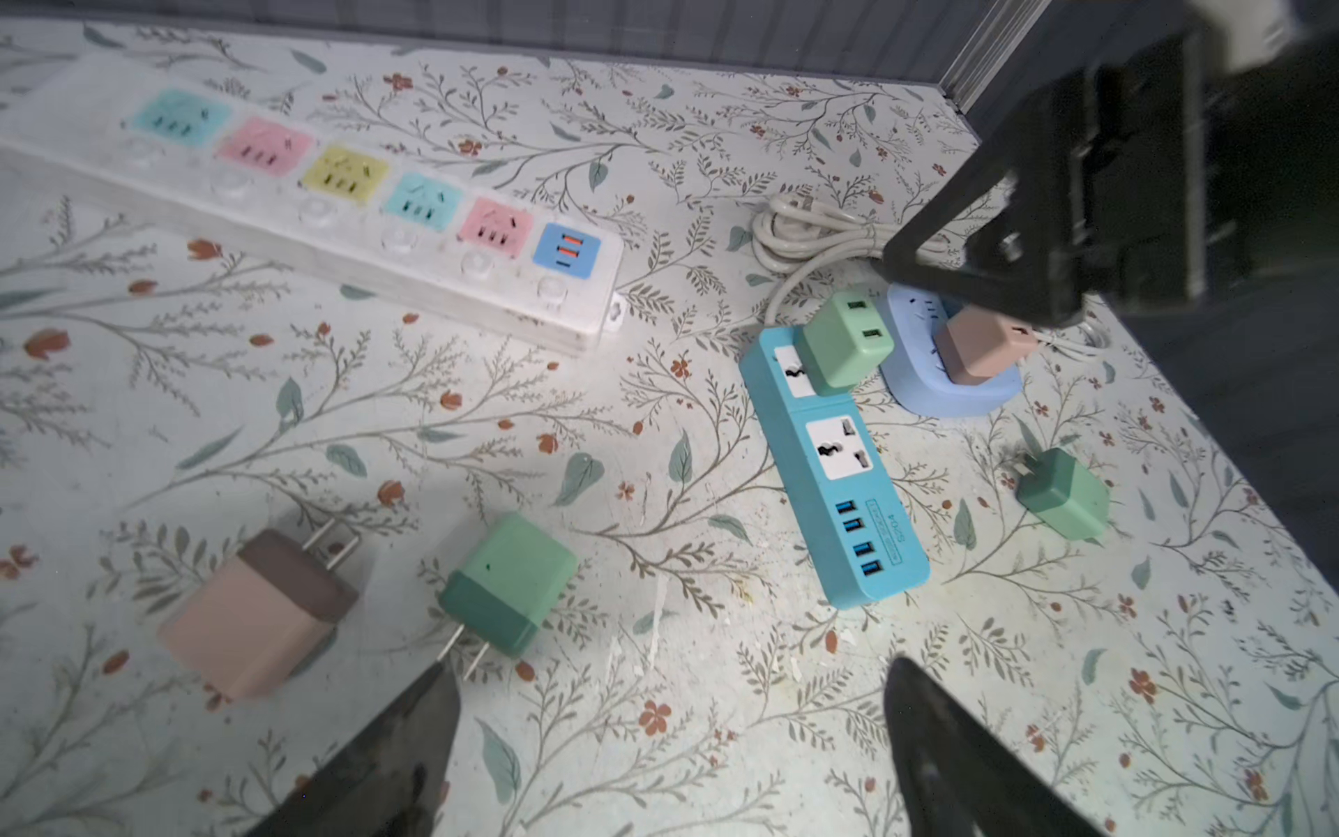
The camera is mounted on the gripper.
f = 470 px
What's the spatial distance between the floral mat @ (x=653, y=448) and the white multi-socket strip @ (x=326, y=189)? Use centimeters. about 22.2 cm
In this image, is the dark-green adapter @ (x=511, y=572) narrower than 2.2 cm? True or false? false
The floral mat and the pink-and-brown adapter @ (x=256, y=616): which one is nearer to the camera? the pink-and-brown adapter
